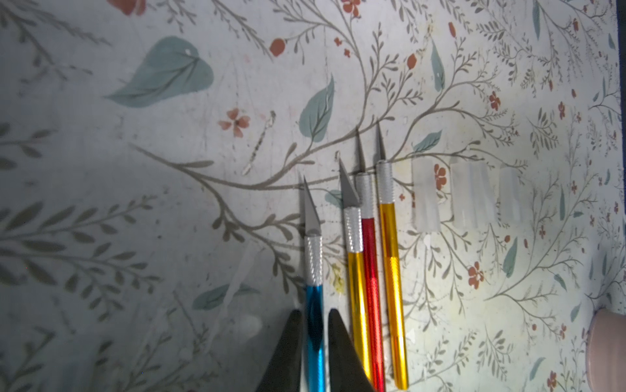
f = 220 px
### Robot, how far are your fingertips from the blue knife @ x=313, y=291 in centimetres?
1.2

